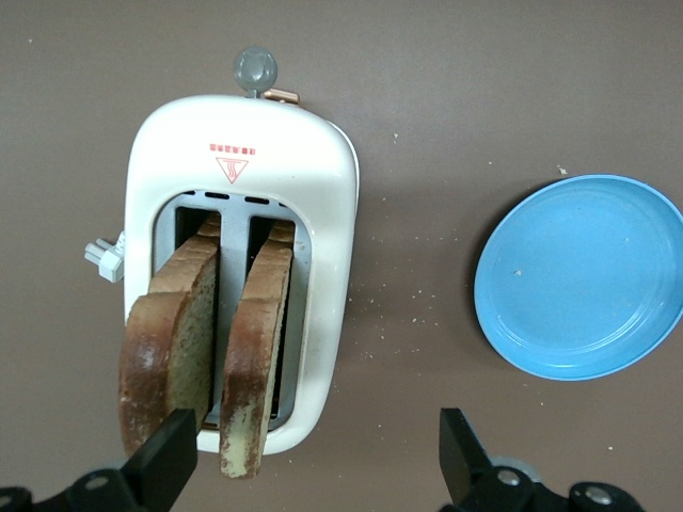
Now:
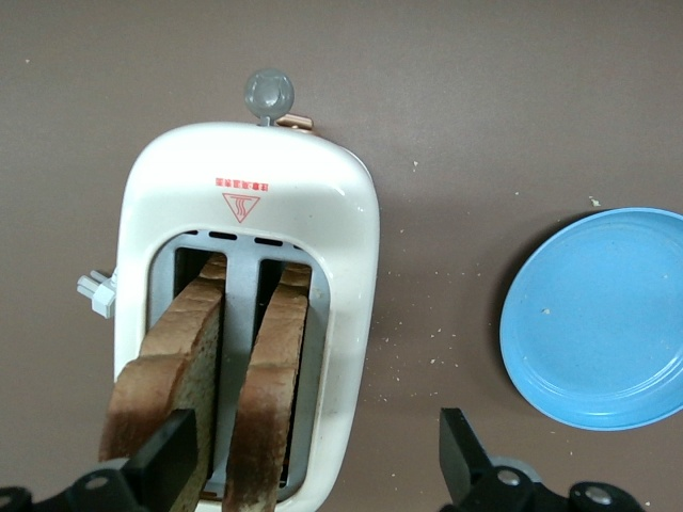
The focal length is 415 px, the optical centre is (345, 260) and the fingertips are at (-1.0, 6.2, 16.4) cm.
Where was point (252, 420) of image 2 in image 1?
[243, 338]
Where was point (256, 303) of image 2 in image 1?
[247, 255]
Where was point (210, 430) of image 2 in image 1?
[210, 368]
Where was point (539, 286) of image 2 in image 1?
[511, 249]
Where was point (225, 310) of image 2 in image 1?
[220, 262]
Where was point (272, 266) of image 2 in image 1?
[261, 222]
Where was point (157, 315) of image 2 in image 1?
[161, 264]
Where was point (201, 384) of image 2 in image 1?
[200, 323]
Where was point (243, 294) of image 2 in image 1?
[236, 247]
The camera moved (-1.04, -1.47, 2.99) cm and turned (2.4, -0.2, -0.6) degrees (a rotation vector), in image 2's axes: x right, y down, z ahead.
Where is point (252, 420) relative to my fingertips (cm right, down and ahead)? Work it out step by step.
Same point in image 1: (243, 338)
Lens distortion: small
With the camera's turn undone = (243, 338) rotated by (-2.4, 0.2, 0.6) degrees = (243, 355)
Shift in y = 355 − 420 = -65 px
Pixels from centre = 355 − 260 = 95 px
Depth = (focal length × move down − pixels from centre × move ahead) ÷ shift = (415 × (-1.47) − 95 × 2.99) ÷ (-65) = (-610.05 − 284.05) ÷ (-65) = -894.1 ÷ (-65) = 13.8 cm
Right of the camera = (x − centre x) × depth ÷ focal length = (252 − 345) × 13.8 ÷ 415 = -3.1 cm
Down from the camera = (y − centre y) × depth ÷ focal length = (420 − 260) × 13.8 ÷ 415 = 5.3 cm
Offset = (right, down, depth) − fingertips = (-3.1, 5.3, 13.8) − (-1.0, 6.2, 16.4) = (-2.1, -0.9, -2.6) cm
Between the fingers? maybe
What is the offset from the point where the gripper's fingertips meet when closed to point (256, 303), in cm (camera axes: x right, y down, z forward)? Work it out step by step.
Same point in image 1: (247, 255)
Lens distortion: small
With the camera's turn undone = (247, 255) rotated by (-2.4, 0.2, 0.6) degrees = (248, 271)
Shift in y = 271 − 303 = -32 px
Pixels from centre = 271 − 260 = 11 px
Depth = (focal length × move down − pixels from centre × move ahead) ÷ shift = (415 × (-1.47) − 11 × 2.99) ÷ (-32) = (-610.05 − 32.89) ÷ (-32) = -642.94 ÷ (-32) = 20.1 cm
Right of the camera = (x − centre x) × depth ÷ focal length = (256 − 345) × 20.1 ÷ 415 = -4.3 cm
Down from the camera = (y − centre y) × depth ÷ focal length = (303 − 260) × 20.1 ÷ 415 = 2.1 cm
Offset = (right, down, depth) − fingertips = (-4.3, 2.1, 20.1) − (-1.0, 6.2, 16.4) = (-3.3, -4.1, 3.7) cm
Between the fingers? no
